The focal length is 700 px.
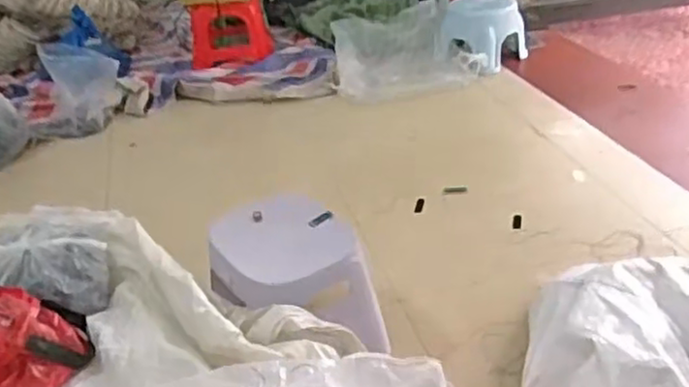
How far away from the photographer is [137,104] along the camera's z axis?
2477mm

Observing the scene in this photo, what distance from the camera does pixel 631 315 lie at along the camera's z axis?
100.5cm

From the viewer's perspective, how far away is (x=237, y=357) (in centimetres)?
104.3

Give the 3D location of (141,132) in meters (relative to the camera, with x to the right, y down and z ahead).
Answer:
(-0.685, -0.207, 2.371)

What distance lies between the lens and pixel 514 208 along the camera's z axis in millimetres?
1645

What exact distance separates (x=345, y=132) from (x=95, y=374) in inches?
52.84

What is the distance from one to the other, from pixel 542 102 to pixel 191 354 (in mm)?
1459

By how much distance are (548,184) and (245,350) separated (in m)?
0.999

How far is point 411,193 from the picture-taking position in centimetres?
177.8

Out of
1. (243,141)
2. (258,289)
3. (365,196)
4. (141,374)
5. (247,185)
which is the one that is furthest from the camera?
(243,141)

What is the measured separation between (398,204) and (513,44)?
1.082m

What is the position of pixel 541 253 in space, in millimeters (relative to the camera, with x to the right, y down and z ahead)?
(435, 132, 1538)

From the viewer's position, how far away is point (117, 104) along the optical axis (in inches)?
95.12

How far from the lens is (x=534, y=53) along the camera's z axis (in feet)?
8.431

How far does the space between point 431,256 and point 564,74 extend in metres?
1.140

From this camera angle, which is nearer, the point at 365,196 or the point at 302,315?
the point at 302,315

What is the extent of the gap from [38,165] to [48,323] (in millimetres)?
1281

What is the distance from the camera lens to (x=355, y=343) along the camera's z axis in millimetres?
1155

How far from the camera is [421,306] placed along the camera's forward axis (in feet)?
4.872

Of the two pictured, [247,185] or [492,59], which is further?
[492,59]

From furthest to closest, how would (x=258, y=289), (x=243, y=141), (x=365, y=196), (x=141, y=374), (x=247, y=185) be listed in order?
1. (x=243, y=141)
2. (x=247, y=185)
3. (x=365, y=196)
4. (x=258, y=289)
5. (x=141, y=374)

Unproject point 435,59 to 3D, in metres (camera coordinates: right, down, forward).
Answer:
(0.319, -0.469, 2.476)

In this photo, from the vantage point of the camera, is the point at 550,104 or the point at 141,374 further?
the point at 550,104
